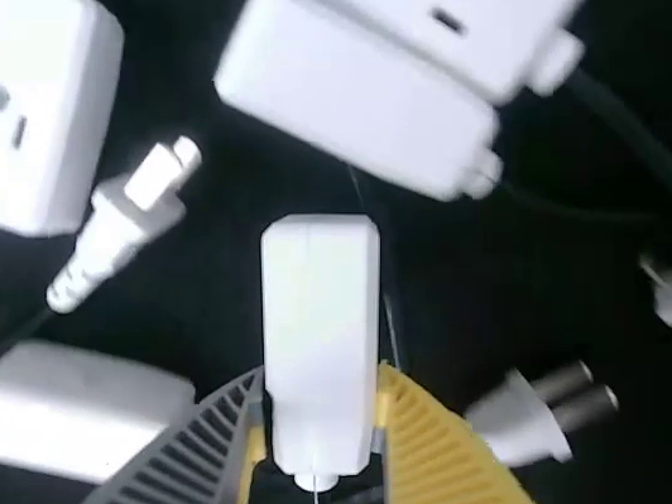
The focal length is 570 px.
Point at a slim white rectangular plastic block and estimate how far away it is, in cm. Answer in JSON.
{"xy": [320, 284], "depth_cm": 11.2}
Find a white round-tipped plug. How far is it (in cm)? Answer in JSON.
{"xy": [123, 233], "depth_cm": 12.4}
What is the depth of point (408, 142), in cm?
10.4
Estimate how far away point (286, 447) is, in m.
0.118
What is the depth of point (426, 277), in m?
0.144
